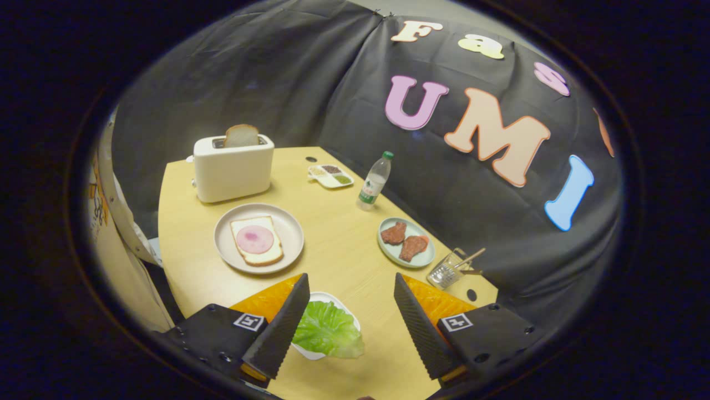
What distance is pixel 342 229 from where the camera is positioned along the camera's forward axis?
0.526 metres

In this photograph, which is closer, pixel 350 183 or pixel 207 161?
pixel 207 161

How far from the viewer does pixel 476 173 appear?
1.899ft

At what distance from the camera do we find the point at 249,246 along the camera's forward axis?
0.318 metres

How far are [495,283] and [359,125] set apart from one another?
1110mm

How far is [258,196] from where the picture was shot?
49.2cm

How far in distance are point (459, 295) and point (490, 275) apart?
0.305 meters

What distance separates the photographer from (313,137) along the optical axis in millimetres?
1012

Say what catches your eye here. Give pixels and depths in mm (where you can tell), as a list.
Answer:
- small divided dish (331, 175): 717 mm
- pale green plate (421, 258): 515 mm
- beige plate (288, 223): 433 mm
- plastic bottle (374, 183): 568 mm
- small white tray (339, 304)
- green lettuce leaf (326, 330)

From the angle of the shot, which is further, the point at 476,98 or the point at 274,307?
the point at 476,98

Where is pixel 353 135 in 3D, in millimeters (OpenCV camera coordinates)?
(-36, -436, 896)

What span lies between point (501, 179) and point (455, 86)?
0.460m

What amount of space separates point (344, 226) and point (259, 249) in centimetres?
26.8

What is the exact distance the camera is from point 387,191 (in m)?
0.878

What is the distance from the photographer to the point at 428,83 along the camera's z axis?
0.561m

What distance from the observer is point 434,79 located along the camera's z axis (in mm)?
535

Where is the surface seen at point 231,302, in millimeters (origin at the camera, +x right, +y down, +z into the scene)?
(-237, 201, 225)

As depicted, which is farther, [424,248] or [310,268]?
[424,248]
